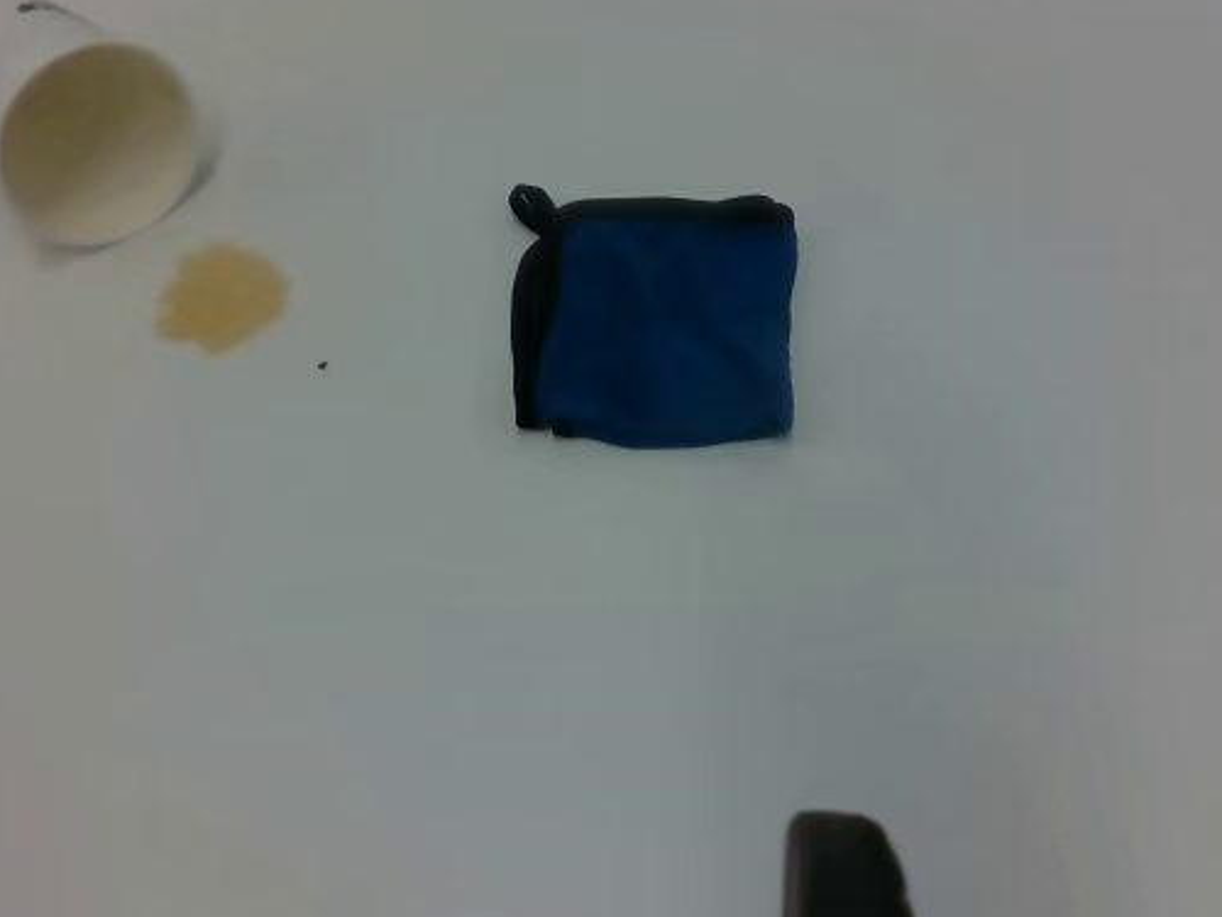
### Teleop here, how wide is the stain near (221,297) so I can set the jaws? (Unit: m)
0.05 m.

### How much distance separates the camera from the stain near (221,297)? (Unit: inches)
24 in.

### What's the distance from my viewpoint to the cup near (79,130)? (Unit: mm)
614 mm.

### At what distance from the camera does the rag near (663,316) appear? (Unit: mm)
578 mm.

